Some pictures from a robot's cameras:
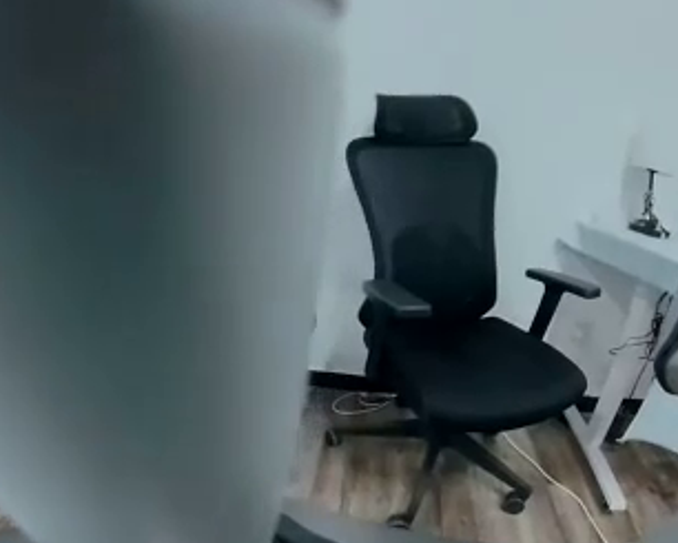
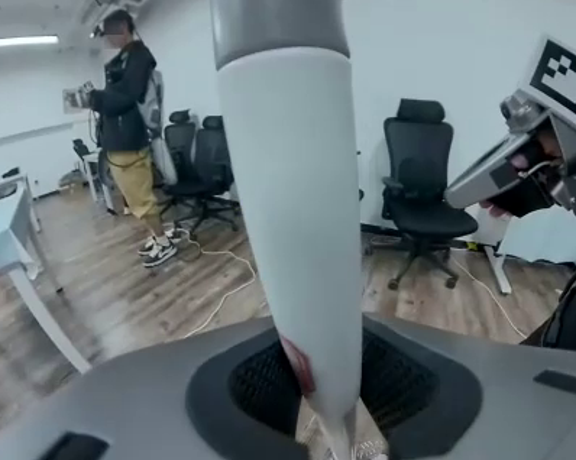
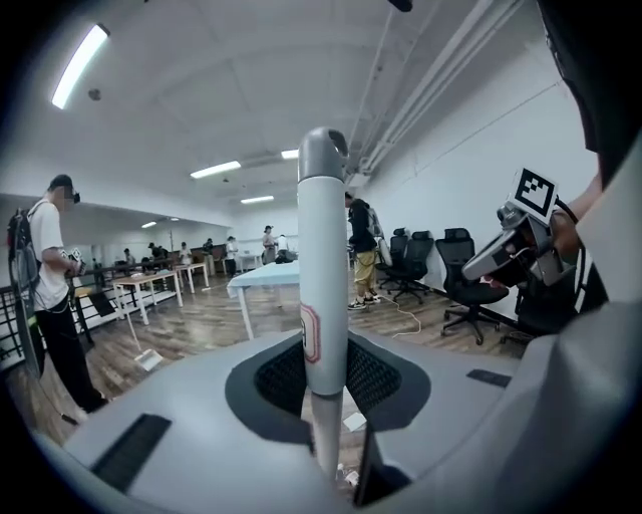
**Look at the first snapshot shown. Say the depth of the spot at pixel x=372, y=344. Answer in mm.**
911

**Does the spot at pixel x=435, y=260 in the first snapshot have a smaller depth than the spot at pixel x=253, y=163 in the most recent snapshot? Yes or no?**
yes

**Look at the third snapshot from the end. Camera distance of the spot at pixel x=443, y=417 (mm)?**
709

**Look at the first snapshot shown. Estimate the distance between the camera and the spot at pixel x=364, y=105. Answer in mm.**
1219

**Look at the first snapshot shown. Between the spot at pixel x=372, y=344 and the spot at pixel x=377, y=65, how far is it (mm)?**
945

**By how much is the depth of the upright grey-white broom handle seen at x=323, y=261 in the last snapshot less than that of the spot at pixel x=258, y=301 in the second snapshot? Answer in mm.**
1193

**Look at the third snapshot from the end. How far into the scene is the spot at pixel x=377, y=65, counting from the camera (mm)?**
1179

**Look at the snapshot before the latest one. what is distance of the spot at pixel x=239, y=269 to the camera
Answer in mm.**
1539

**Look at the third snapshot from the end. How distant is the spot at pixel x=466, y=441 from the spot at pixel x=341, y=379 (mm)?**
610

